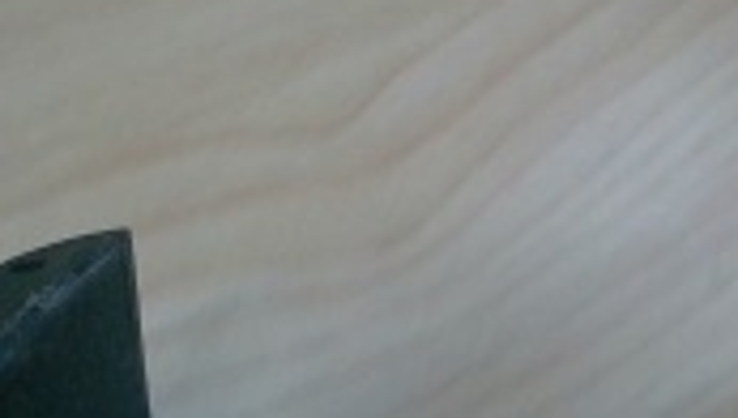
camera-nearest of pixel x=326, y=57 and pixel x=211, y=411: Pixel x=211, y=411.
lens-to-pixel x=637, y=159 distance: 15.3 cm.
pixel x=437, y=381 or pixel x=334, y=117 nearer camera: Pixel x=437, y=381.
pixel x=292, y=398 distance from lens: 13.3 cm.
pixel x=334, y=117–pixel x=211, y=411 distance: 5.5 cm.
